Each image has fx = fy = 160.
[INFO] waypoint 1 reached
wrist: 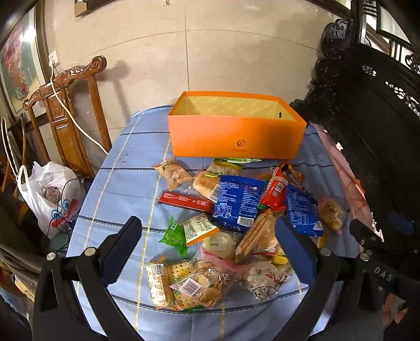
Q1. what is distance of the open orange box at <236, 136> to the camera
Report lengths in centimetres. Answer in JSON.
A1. {"value_cm": 39.2}

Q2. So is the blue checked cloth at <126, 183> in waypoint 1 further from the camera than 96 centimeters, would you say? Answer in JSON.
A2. {"value": false}

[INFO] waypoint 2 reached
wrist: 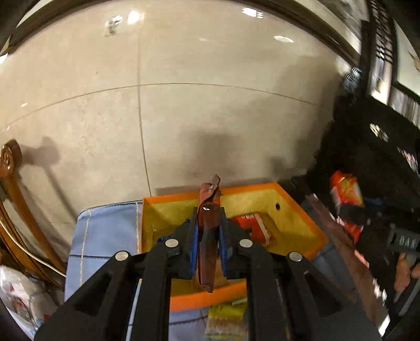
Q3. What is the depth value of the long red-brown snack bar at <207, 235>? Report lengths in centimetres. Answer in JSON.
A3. {"value_cm": 10.5}

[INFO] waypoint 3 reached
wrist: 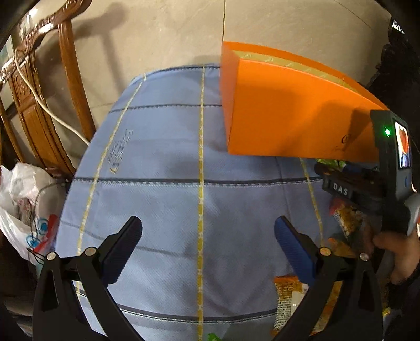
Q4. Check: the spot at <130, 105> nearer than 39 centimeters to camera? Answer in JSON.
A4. {"value": true}

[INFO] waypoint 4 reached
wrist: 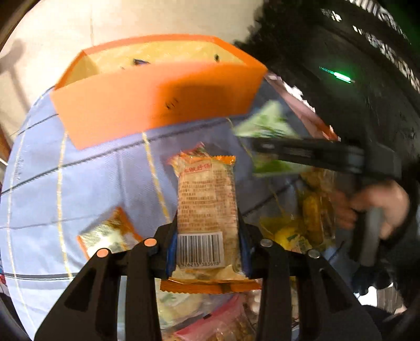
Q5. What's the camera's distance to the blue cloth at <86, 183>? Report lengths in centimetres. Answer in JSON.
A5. {"value_cm": 17.9}

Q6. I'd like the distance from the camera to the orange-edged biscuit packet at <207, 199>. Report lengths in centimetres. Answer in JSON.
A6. {"value_cm": 10.3}

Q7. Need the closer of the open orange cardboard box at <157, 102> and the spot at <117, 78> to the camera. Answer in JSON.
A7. {"value": "spot at <117, 78>"}

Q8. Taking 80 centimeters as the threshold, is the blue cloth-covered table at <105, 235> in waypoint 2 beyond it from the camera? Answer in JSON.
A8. {"value": false}

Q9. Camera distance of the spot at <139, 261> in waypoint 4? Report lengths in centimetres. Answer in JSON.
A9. {"value_cm": 6.1}

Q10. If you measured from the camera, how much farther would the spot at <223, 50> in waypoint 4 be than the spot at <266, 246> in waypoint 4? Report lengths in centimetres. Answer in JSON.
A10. {"value_cm": 21.5}

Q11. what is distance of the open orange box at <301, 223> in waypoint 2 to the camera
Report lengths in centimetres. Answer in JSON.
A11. {"value_cm": 31.2}

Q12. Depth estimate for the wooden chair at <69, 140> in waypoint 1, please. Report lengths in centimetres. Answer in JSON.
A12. {"value_cm": 56.4}

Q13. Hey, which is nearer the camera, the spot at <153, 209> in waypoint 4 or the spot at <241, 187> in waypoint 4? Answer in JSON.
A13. {"value": "spot at <153, 209> in waypoint 4"}

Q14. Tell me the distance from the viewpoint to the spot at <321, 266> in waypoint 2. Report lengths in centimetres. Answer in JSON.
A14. {"value_cm": 31.6}

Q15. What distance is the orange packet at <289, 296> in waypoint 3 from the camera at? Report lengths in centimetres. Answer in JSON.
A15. {"value_cm": 12.0}

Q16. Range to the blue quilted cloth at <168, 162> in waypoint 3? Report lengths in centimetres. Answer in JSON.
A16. {"value_cm": 21.6}

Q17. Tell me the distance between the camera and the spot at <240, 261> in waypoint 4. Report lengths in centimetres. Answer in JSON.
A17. {"value_cm": 7.8}

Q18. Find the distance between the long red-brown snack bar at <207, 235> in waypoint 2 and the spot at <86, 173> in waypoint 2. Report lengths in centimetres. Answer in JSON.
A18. {"value_cm": 40.9}

